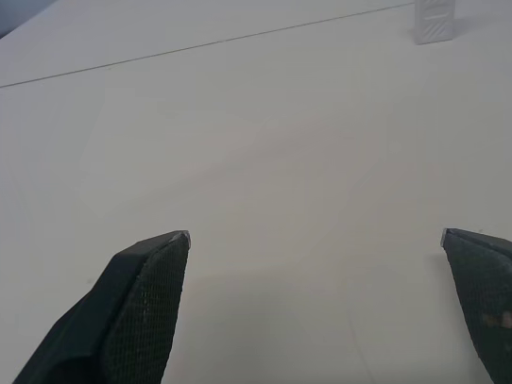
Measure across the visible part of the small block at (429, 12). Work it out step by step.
Actual size ≈ 2.3 cm
Edge pixels: (415, 12), (455, 13)
Size in pixels = √((455 - 415)² + (13 - 12)²) = 40 px
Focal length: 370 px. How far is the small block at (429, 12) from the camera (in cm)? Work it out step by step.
Depth = focal length · actual size / size in pixels = 370 · 2.3 / 40 = 21.3 cm
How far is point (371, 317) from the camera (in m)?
0.106
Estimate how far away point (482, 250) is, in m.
0.081
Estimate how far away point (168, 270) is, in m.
0.085
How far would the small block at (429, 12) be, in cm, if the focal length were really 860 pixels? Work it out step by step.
Depth = focal length · actual size / size in pixels = 860 · 2.3 / 40 = 49.4 cm
